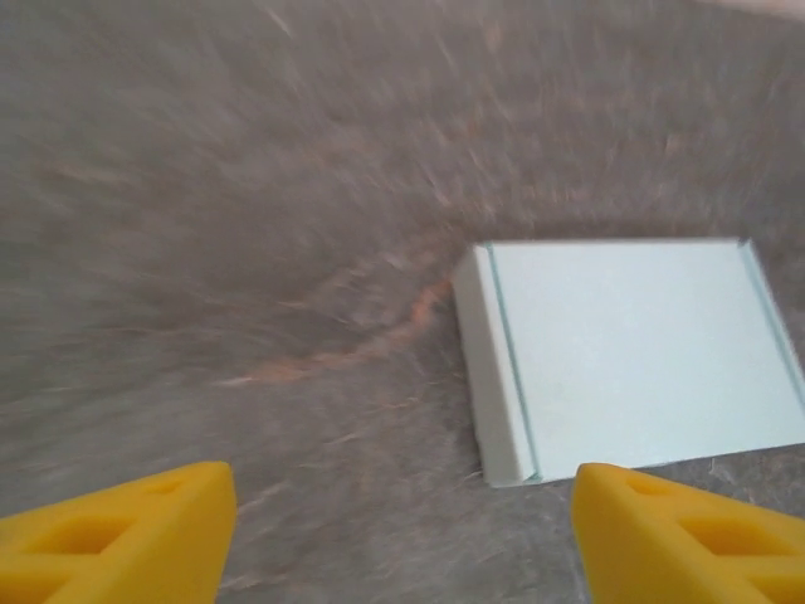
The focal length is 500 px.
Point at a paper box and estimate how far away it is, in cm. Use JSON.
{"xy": [629, 359], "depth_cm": 21.5}
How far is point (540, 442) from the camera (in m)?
0.194
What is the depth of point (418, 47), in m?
0.306
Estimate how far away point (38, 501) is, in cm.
18.7
